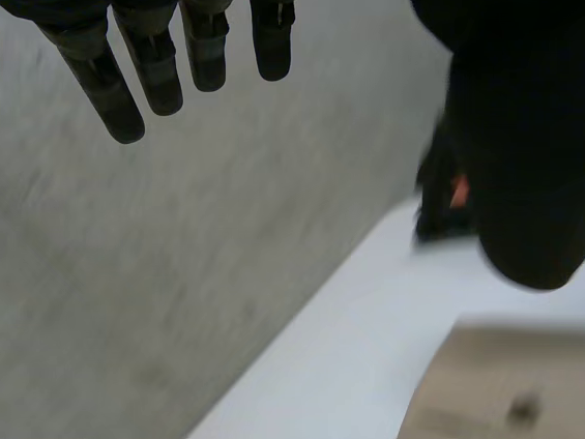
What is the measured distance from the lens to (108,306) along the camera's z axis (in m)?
0.566

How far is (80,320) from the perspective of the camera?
1.781 feet

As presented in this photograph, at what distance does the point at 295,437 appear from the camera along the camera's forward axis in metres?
0.437

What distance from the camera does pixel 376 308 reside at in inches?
23.01

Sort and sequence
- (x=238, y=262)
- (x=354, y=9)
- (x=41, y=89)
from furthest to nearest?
(x=354, y=9) → (x=238, y=262) → (x=41, y=89)

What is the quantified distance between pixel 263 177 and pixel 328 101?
275mm

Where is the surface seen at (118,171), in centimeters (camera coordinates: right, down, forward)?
(-26.6, -7.4, 61.7)

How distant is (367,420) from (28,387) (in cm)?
41.4

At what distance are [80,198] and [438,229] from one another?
52.8 centimetres

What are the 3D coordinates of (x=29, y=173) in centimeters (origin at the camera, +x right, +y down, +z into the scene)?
(-36.0, -6.3, 54.7)

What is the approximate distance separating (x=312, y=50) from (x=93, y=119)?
52.5 centimetres

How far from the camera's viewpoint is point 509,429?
0.767 ft

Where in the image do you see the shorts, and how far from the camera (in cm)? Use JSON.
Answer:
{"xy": [514, 409], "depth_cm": 24.4}

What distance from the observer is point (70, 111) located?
59.6 cm

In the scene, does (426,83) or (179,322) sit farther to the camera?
(426,83)

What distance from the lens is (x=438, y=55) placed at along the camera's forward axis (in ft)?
4.113

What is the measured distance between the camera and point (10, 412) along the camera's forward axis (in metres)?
0.478

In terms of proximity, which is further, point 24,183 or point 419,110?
point 419,110
